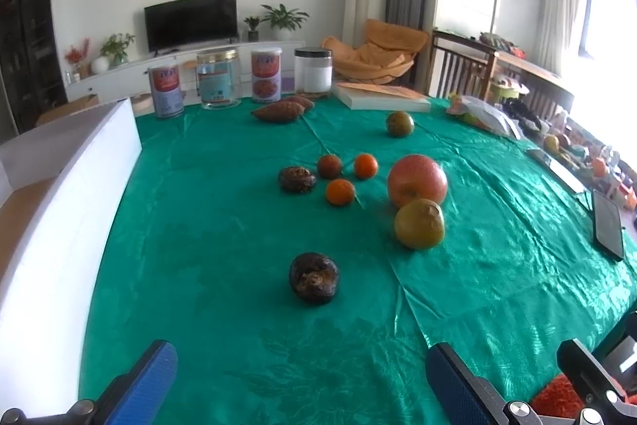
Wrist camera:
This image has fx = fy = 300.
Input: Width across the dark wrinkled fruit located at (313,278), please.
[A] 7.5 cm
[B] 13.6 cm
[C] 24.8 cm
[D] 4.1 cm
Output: D
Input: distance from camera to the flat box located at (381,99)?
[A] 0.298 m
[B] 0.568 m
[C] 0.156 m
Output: B
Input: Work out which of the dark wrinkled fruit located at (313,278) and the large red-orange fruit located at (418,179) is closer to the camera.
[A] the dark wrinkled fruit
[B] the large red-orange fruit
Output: A
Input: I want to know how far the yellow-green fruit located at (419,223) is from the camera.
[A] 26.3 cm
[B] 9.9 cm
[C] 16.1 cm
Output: A
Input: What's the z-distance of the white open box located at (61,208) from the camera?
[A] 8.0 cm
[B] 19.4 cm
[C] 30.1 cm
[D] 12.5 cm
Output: B
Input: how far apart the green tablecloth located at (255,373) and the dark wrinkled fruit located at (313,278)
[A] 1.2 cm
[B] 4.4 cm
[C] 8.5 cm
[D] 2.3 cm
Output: C
